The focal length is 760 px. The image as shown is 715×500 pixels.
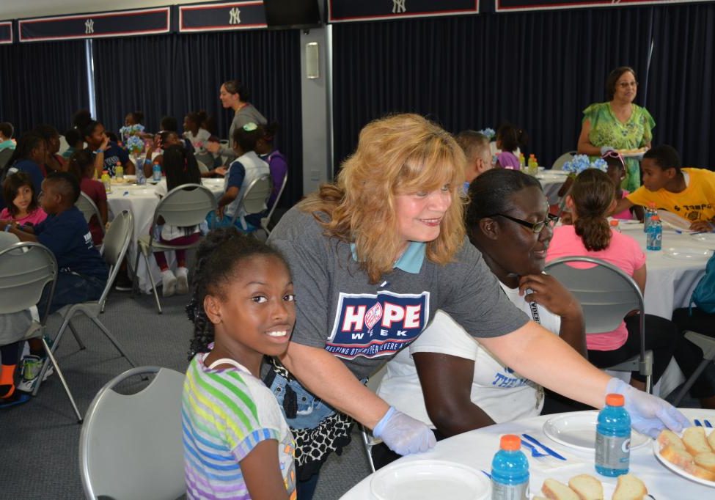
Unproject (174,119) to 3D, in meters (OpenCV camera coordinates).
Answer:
(-2.19, -1.56, 9.05)

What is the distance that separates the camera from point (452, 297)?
1730mm

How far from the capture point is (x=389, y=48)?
9.44 m

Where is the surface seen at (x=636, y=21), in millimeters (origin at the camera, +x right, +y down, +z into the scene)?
(3036, -2482, 8211)

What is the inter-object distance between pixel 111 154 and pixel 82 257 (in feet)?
12.7

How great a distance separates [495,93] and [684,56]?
2078mm

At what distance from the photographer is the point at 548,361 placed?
5.59ft

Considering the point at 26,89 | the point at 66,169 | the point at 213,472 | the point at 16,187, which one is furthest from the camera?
the point at 26,89

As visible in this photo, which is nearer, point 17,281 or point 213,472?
point 213,472

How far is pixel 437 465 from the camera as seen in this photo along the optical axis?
4.65ft

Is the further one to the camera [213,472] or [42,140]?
[42,140]

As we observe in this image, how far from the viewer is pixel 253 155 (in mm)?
6004

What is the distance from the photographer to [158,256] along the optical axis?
5.66 meters

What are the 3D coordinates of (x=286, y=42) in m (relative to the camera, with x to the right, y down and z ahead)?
(-0.94, -2.74, 10.01)

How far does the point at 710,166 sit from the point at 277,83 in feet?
17.9

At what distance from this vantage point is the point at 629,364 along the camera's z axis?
2.98 m

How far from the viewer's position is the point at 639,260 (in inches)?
121

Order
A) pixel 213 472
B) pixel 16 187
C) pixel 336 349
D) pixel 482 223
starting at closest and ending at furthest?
pixel 213 472 < pixel 336 349 < pixel 482 223 < pixel 16 187

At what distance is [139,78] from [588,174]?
9485 millimetres

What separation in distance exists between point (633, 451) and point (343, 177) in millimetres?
828

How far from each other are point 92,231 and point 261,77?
5.61m

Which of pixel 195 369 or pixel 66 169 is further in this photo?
pixel 66 169

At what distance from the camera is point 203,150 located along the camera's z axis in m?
9.13
